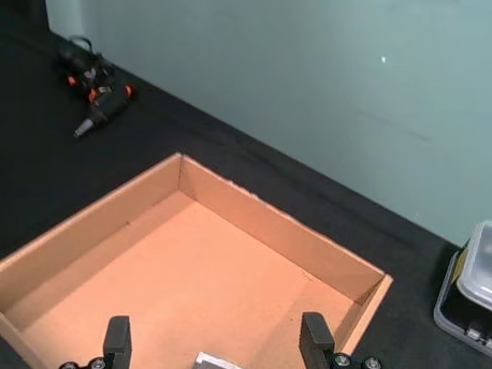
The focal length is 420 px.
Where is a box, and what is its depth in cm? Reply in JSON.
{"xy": [481, 308], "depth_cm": 28.8}
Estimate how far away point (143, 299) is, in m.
0.307
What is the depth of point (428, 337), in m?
0.310
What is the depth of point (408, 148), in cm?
64.6
